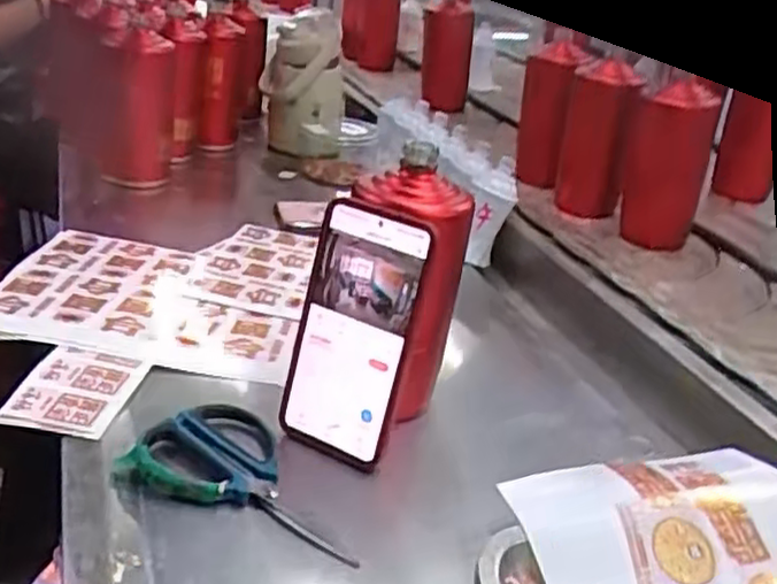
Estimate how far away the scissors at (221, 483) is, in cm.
50.8
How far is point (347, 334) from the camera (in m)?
0.523
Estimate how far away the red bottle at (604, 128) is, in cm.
98.8
